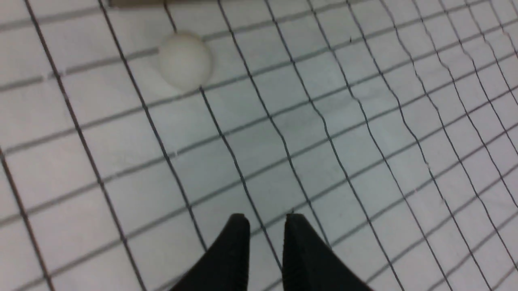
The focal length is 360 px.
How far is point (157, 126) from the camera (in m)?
0.281
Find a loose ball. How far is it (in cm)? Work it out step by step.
Pixel: (184, 61)
Endpoints: (170, 35), (200, 86)
Span in pixels = √((200 - 170)² + (86 - 35)²) = 59 px
Actual span ≈ 4.4 cm
Depth = focal length × actual span / span in pixels = 360 × 4.4 / 59 = 26.8 cm
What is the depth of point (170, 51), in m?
0.270
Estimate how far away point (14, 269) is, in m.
0.222
